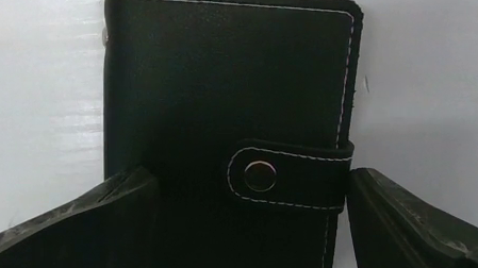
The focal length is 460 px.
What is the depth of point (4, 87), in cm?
16.0
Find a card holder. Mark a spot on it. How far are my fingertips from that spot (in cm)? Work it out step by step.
Where the fingertips would meet: at (250, 179), depth ≈ 14.9 cm
Card holder: at (232, 63), depth ≈ 13.8 cm
Forward = object depth − fingertip depth = 13.8 − 14.9 = -1.1 cm
Right of the fingertips ≈ -0.5 cm
Down from the fingertips ≈ -3.6 cm
Total distance = √(forward² + right² + down²) = √((-1.1)² + (-0.5)² + (-3.6)²) = 3.8 cm
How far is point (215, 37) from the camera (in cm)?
13.7
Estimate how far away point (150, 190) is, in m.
0.140
